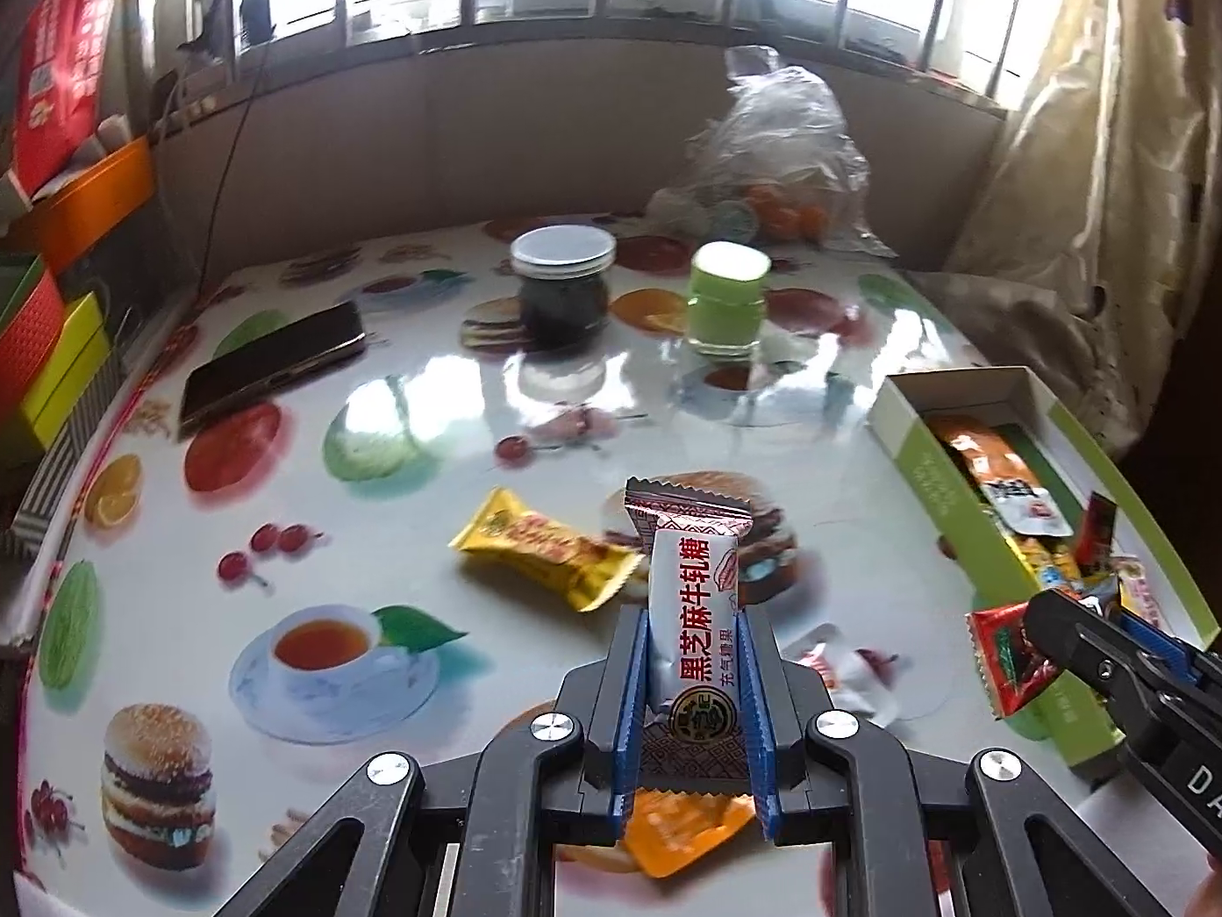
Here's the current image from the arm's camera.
Q: If I tell someone to run a cable straight from the camera to one object, which needs more cable, the white nougat candy seen at <691, 599> or the green jar?
A: the green jar
Q: A laser rangefinder at the camera fires one pulse that strikes both the orange packet seen at <682, 832> and the phone. Does the reflection off the orange packet seen at <682, 832> come back earlier?
A: yes
Q: To drag a cursor across this photo from the phone to the white nougat candy seen at <691, 599>, which way would you move the mouse, right or left?
A: right
Q: Is a small rightward camera yaw a good way to centre the box seen at <946, 503>?
A: yes
Q: Starting at the white lid in the picture, which direction, right or left, leads horizontally to the phone?
A: left
Q: In a re-render with exponential distance fog, which would show weaker contrast, the white lid or the white nougat candy seen at <691, 599>?
A: the white lid
